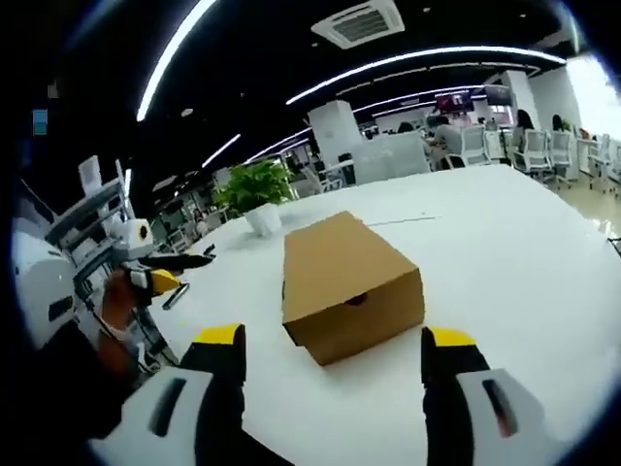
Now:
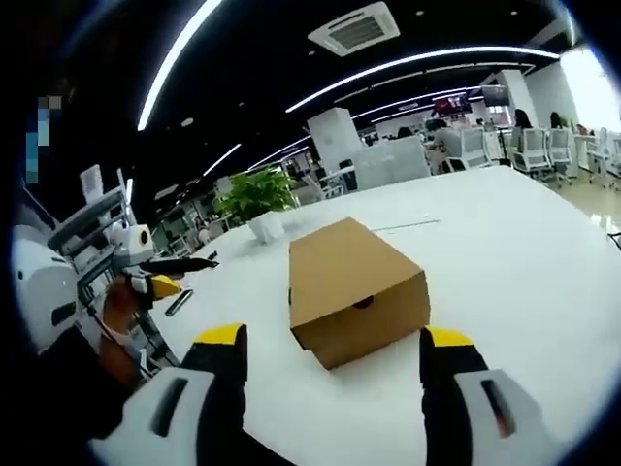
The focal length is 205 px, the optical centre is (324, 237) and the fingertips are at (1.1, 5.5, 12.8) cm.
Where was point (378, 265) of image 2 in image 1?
[373, 261]
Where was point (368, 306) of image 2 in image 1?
[362, 303]
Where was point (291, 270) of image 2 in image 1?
[285, 263]
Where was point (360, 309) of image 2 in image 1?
[353, 306]
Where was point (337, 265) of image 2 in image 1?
[331, 260]
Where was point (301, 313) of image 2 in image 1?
[294, 308]
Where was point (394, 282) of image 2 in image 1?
[388, 278]
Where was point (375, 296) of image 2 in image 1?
[368, 293]
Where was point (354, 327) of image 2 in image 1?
[348, 324]
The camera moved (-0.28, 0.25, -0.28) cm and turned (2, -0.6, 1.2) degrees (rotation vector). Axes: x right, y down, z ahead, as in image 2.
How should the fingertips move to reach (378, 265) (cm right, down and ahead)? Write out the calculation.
Match in image 1: (373, 261)
Lens distortion: small
With the camera's turn undone = (373, 261) rotated by (-2, 0.6, -1.2) degrees = (376, 267)
Parallax in x = 376 − 378 = -2 px, too small to triangulate
Depth ≈ 24.0 cm
Right of the camera ≈ 6.5 cm
Down from the camera ≈ 3.4 cm
Offset = (right, down, depth) − fingertips = (6.5, 3.4, 24.0) − (1.1, 5.5, 12.8) = (5.4, -2.1, 11.2) cm
Would the fingertips close on that exact spot? no
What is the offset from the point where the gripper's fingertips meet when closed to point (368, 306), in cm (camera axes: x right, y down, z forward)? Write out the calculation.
Match in image 1: (362, 303)
Lens distortion: small
With the camera's turn undone = (362, 303) rotated by (-2, 0.6, -1.2) degrees = (366, 310)
Parallax in y = 310 − 306 = 4 px, too small to triangulate
Depth ≈ 19.5 cm
Right of the camera ≈ 4.4 cm
Down from the camera ≈ 7.0 cm
Offset = (right, down, depth) − fingertips = (4.4, 7.0, 19.5) − (1.1, 5.5, 12.8) = (3.3, 1.5, 6.7) cm
Would the fingertips close on that exact spot? no
